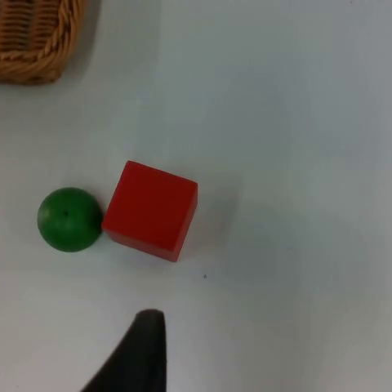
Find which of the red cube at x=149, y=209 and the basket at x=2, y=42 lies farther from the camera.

Looks like the basket.

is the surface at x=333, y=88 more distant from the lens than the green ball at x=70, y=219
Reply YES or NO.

YES.

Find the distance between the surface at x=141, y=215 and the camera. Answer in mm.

Depth: 318 mm.

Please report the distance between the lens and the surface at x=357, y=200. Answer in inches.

Depth: 14.7 in.

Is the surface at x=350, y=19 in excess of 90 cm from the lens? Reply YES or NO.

NO.

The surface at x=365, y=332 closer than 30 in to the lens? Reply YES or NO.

YES.

